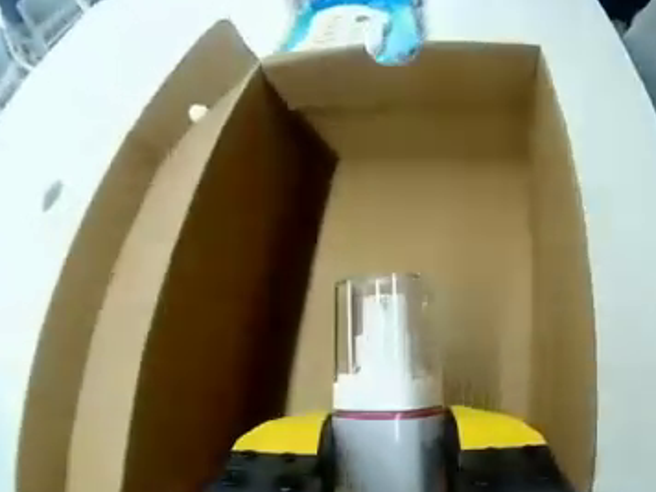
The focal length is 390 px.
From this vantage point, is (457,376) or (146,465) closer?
(146,465)

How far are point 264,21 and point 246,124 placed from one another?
30.1 cm

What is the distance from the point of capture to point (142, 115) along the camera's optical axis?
26.9cm

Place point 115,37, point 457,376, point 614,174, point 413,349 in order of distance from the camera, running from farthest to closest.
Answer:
1. point 115,37
2. point 614,174
3. point 457,376
4. point 413,349

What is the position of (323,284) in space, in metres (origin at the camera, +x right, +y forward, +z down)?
(-0.003, 0.223, 0.022)

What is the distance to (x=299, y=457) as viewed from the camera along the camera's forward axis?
0.274 feet

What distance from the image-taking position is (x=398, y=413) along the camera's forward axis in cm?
9.6

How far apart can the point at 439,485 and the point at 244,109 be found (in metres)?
0.18

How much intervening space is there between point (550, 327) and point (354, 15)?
0.29 m

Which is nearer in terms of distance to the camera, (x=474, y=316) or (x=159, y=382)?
(x=159, y=382)

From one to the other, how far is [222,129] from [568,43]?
1.034 feet

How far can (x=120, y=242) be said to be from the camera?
27.5 centimetres

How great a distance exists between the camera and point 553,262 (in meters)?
0.15

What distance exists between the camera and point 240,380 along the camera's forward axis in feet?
0.60

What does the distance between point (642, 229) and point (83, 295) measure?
1.251 feet

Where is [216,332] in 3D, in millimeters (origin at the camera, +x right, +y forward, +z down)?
(-52, 172, 39)

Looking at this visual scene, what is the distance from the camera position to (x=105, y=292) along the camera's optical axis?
0.26 meters

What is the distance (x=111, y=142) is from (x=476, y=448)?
436 millimetres

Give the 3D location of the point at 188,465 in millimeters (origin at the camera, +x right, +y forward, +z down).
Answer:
(-64, 143, 94)

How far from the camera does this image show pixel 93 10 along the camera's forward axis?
819mm

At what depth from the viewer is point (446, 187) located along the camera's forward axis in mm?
231

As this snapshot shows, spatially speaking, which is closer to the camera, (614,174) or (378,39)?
(614,174)

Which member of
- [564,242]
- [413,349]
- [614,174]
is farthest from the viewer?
[614,174]
